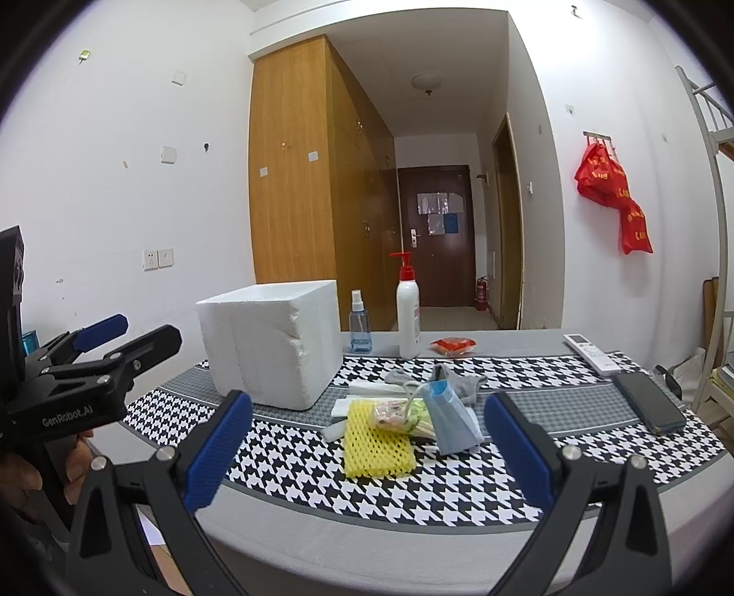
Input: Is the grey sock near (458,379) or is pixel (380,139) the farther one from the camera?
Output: Pixel (380,139).
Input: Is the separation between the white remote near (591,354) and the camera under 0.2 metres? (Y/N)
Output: N.
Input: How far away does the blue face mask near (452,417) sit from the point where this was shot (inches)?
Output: Roughly 9.4 inches.
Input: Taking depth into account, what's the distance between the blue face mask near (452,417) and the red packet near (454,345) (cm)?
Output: Roughly 26.8 centimetres.
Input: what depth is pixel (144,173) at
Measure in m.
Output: Roughly 0.821 metres.
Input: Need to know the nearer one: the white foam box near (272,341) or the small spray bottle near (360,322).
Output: The white foam box.
